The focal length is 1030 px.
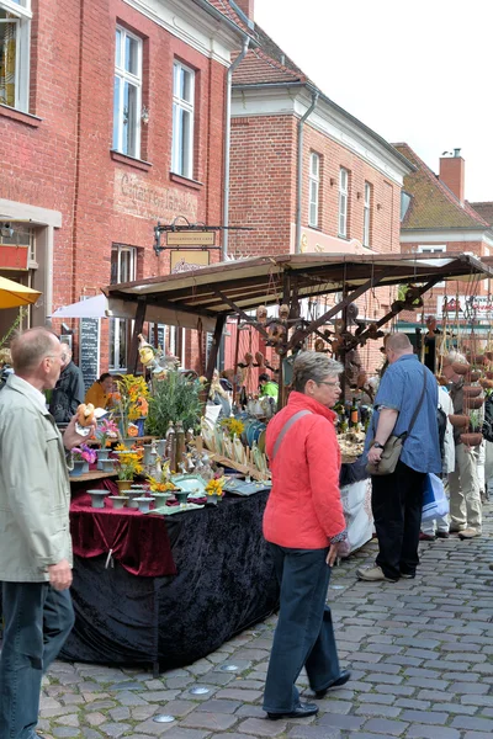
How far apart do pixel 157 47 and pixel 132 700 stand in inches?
491

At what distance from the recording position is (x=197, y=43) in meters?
17.0

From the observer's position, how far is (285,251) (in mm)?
22297

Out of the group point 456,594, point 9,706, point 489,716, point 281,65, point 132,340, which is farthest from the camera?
point 281,65

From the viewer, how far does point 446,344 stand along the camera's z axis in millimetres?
13102

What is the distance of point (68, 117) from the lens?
13.4m

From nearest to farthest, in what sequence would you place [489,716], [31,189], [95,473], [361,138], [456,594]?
[489,716] → [95,473] → [456,594] → [31,189] → [361,138]

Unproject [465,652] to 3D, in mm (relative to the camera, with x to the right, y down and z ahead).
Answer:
(1280, 1655, 6004)

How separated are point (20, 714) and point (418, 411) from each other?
4.43m

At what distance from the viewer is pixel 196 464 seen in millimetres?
6645

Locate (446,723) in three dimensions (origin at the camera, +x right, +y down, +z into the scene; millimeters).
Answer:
(937, 1658, 4801)

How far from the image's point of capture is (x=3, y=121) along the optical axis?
39.5 feet

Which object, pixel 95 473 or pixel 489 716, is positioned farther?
pixel 95 473

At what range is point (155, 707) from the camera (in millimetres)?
5035

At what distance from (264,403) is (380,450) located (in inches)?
79.7

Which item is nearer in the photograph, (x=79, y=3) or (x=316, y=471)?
(x=316, y=471)

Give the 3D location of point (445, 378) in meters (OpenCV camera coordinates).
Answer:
(1.96, 0.09, 10.11)

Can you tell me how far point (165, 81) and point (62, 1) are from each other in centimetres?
311

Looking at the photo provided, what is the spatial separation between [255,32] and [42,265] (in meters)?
13.3

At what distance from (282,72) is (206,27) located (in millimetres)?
5473

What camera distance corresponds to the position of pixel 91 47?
1379 cm

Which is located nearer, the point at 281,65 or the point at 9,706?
the point at 9,706

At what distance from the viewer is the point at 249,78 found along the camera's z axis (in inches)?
888
